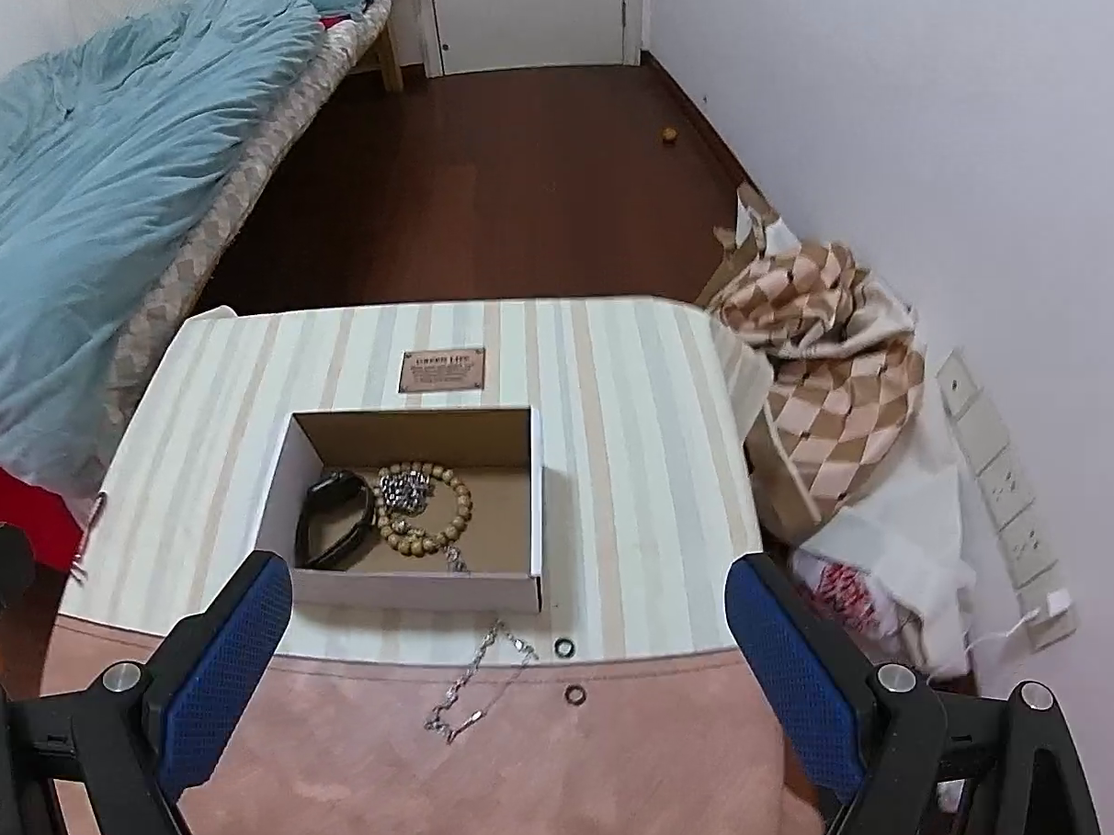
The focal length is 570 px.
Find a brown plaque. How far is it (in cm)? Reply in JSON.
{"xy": [443, 369], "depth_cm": 49.8}
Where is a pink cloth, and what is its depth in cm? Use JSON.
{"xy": [475, 815], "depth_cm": 27.5}
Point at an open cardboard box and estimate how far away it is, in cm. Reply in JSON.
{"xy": [411, 590], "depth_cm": 32.8}
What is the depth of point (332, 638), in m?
0.353
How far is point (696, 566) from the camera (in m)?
0.368
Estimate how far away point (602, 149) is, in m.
1.629
